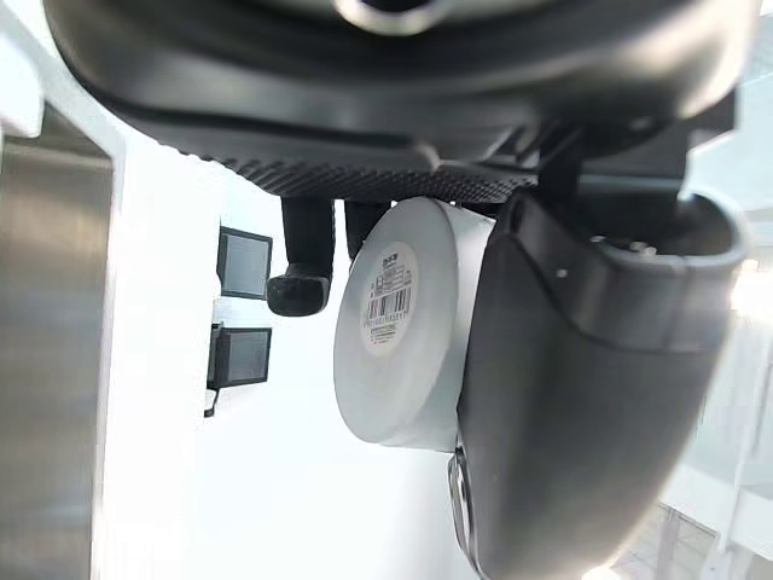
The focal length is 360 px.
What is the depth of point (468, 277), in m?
0.072
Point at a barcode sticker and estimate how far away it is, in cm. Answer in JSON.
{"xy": [388, 305], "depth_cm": 9.1}
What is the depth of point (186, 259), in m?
0.615
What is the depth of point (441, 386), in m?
0.071
